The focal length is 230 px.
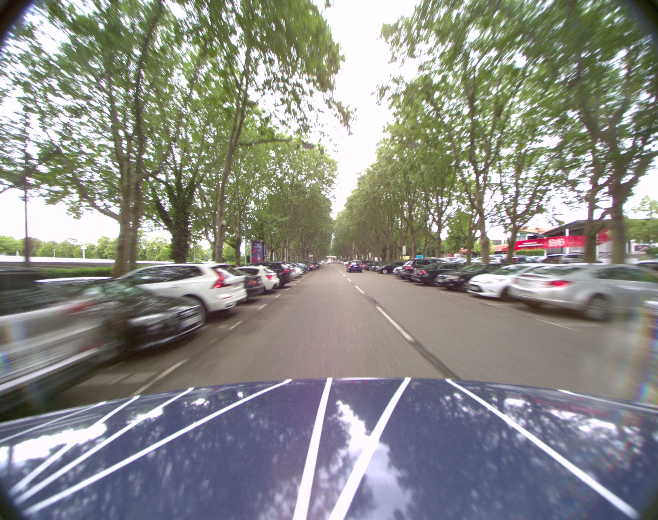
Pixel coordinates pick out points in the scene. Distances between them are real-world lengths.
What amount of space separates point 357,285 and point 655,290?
436 inches

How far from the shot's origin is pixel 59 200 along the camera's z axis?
60.6ft

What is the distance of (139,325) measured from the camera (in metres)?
3.78

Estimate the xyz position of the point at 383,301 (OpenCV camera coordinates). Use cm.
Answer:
(208, 152, 912)

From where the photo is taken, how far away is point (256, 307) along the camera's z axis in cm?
876

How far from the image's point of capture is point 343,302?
352 inches

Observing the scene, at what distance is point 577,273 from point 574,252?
5068 centimetres

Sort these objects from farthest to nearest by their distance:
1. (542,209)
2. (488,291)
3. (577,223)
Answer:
1. (577,223)
2. (542,209)
3. (488,291)

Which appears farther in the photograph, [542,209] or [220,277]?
[542,209]

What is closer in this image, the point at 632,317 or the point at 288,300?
the point at 632,317

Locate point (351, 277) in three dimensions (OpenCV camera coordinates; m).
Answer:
(1.97, 1.36, 21.40)

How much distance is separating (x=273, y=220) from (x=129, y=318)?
972 inches

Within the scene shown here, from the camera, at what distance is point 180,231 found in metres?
22.2

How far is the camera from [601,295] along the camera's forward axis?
18.9ft

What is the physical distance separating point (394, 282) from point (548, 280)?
419 inches

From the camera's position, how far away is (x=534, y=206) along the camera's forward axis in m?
26.7

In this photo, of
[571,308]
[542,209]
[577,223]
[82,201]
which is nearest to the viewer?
[571,308]

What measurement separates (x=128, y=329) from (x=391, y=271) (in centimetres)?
2436

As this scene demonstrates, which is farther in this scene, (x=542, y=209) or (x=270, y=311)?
(x=542, y=209)

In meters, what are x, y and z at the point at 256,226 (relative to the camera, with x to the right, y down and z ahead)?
(-16.45, -8.07, 51.10)

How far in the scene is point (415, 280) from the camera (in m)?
14.0

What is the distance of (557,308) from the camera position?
5.91m

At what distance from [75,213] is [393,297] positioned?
29862 mm
